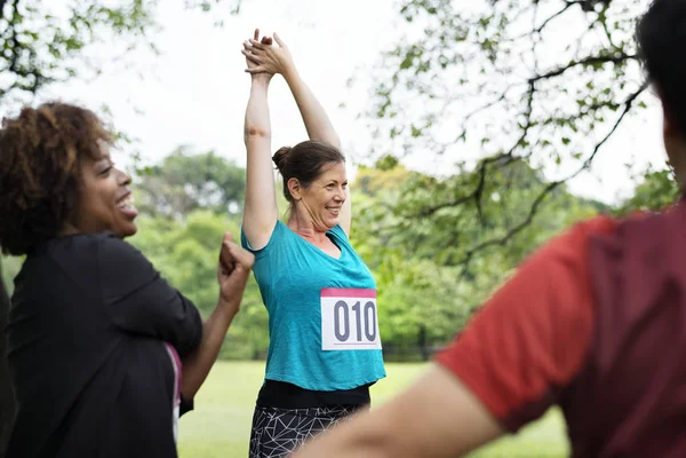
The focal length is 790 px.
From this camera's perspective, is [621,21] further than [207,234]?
No

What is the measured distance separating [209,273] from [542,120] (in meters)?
34.5

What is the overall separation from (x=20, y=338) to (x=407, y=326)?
127 ft

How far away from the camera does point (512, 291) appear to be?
0.88m

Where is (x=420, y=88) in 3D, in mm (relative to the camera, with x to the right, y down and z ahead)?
(894, -1622, 9102)

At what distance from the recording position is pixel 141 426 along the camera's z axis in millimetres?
1818

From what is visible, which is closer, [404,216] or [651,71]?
[651,71]

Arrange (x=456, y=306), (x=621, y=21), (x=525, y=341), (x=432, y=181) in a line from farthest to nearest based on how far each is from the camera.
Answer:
(x=456, y=306), (x=432, y=181), (x=621, y=21), (x=525, y=341)

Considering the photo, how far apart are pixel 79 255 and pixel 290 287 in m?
1.49

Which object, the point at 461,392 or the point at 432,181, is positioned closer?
the point at 461,392

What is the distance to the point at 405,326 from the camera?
40.2m

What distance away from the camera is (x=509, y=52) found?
8.66m

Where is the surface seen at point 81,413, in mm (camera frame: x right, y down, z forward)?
(-598, 423, 1799)

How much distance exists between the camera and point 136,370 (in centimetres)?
183

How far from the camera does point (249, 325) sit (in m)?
39.4

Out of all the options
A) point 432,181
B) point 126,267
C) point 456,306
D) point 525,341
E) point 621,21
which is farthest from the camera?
point 456,306

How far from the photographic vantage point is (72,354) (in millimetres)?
1806

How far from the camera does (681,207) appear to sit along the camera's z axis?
37.4 inches

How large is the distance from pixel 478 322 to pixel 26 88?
28.1 ft

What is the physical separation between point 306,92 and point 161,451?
2.09 m

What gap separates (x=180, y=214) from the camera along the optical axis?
194 feet

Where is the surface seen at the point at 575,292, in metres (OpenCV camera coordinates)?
(0.26, 0.07, 0.87)

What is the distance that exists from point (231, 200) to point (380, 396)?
131ft
